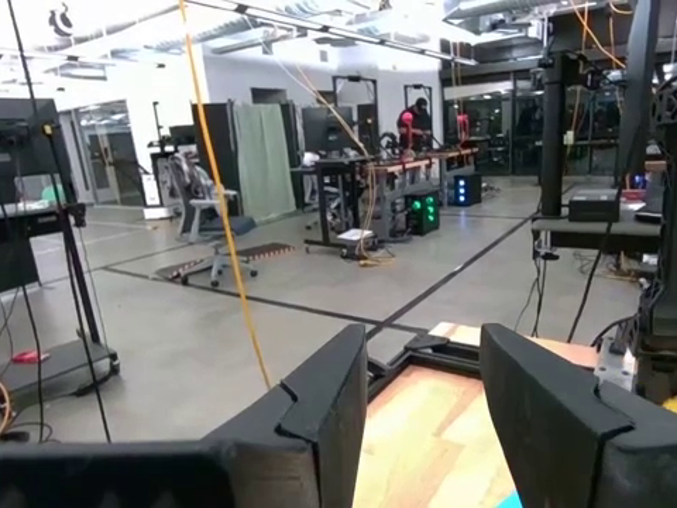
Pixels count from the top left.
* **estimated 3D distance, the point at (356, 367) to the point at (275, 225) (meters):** 5.79
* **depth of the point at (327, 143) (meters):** 4.65
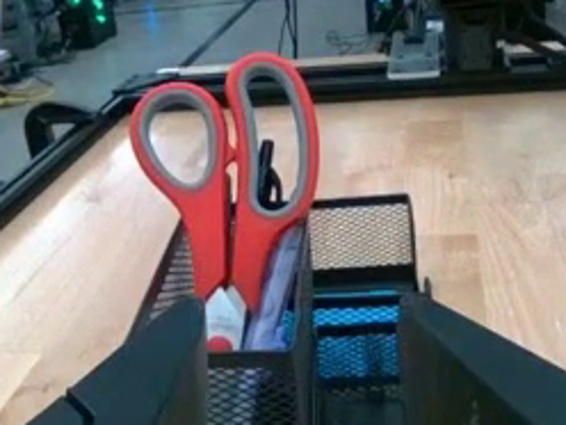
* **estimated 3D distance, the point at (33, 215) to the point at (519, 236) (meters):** 0.36
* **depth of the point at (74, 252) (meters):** 0.51
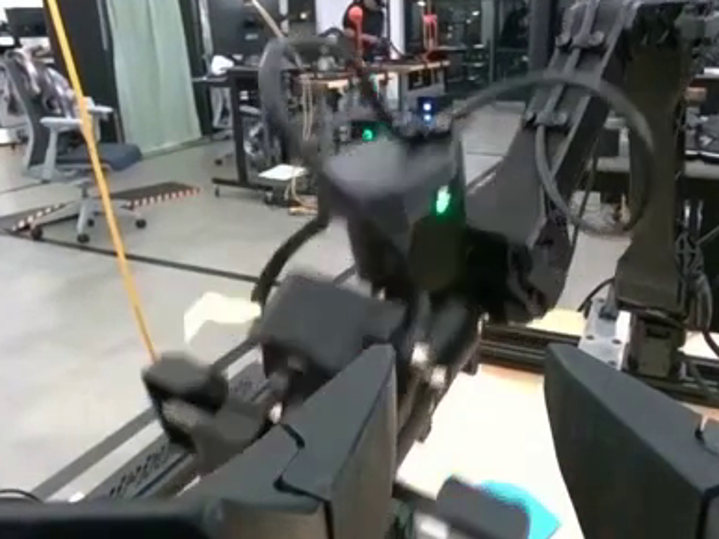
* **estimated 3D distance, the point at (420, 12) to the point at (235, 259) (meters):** 3.28
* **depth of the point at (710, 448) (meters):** 0.06
